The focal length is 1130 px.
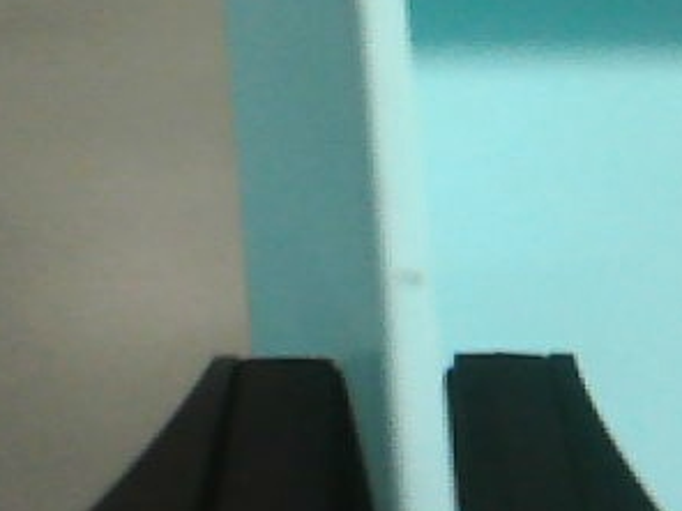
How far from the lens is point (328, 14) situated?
11.2 cm

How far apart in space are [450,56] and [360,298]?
0.390 ft

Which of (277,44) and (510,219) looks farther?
(510,219)

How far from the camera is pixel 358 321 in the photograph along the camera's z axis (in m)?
0.110

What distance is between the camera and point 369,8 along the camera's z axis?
0.109 m

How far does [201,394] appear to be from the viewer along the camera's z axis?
0.350 ft

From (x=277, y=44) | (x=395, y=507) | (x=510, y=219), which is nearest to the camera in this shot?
(x=395, y=507)

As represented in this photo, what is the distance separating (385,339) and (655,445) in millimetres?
112

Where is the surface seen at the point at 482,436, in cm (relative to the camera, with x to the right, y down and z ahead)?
(1.2, 1.5, 9.6)

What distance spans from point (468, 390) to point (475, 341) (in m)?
0.103

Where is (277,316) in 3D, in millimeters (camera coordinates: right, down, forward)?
(-8, 8, 155)

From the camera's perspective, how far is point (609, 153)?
219 mm

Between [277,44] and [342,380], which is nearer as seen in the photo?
[342,380]

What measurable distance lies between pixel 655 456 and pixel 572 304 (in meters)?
0.029

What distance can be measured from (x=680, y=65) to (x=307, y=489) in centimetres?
15.6

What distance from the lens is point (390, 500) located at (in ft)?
0.324

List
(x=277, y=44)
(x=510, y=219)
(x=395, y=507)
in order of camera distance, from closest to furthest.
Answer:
(x=395, y=507) → (x=277, y=44) → (x=510, y=219)

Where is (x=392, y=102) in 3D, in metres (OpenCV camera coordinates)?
(0.005, -0.015, 0.110)

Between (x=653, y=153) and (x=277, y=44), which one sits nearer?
(x=277, y=44)

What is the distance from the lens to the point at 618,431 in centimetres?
21.1

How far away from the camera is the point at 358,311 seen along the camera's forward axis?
11.0cm

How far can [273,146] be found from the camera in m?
0.152
